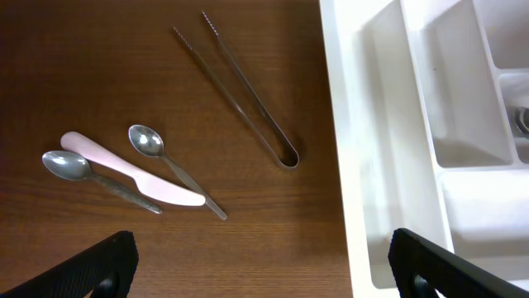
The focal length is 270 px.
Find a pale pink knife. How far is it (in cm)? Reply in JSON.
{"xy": [154, 187], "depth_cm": 28.7}
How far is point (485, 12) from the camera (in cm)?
32.4
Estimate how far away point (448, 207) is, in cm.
29.3
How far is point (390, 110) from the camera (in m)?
0.308
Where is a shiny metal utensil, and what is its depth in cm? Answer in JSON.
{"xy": [289, 162], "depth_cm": 30.0}
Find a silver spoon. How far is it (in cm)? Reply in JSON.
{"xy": [64, 162], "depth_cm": 27.5}
